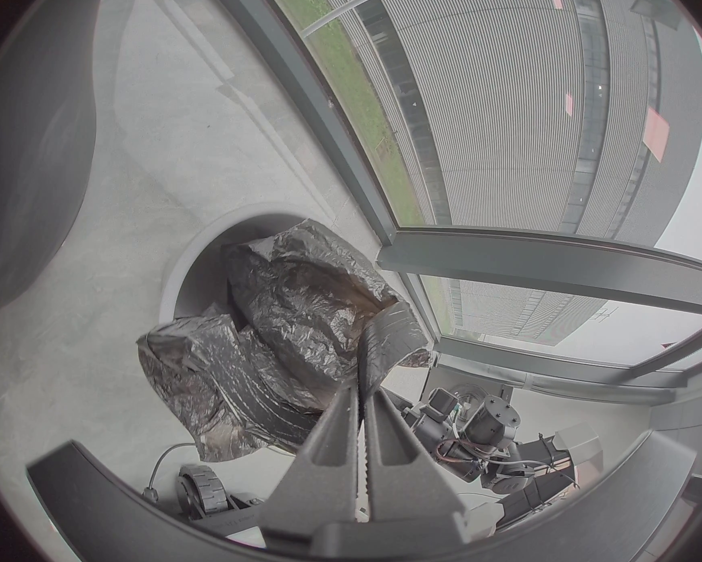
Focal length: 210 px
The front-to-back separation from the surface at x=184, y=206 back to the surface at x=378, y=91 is ten centimetres.
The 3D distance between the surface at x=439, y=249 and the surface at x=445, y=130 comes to thirty-eight centimetres.
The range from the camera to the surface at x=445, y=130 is forty centimetres.
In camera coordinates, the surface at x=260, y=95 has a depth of thirty-three centimetres.
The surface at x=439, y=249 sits sixty-seven centimetres from the camera.
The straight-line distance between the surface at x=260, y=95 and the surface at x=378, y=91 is twenty-seven centimetres.
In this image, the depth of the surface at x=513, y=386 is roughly one hundred fifty-five centimetres.
